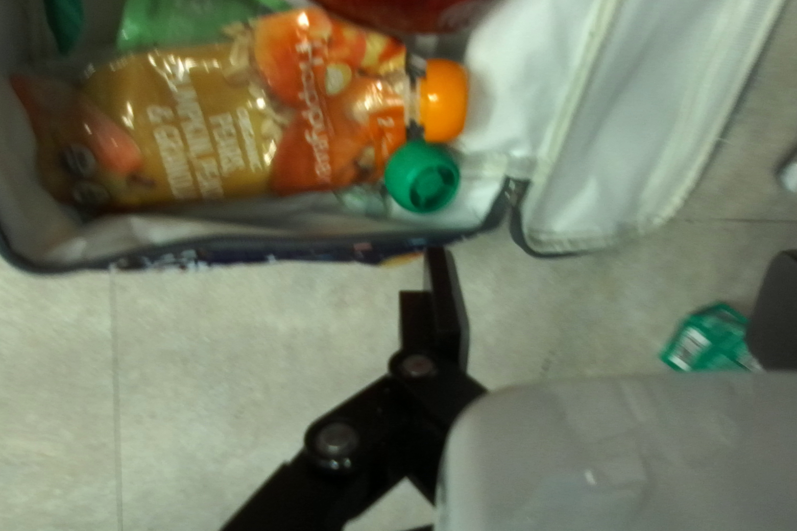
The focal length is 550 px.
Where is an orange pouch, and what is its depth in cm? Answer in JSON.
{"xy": [187, 134], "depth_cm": 20.0}
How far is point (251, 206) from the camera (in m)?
0.23
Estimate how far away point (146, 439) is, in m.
0.32
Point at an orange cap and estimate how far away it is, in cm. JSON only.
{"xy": [442, 100], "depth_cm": 21.7}
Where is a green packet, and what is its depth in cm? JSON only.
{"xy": [187, 10], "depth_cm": 19.5}
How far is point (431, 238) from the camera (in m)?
0.24
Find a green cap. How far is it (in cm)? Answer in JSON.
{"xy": [421, 176], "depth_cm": 23.5}
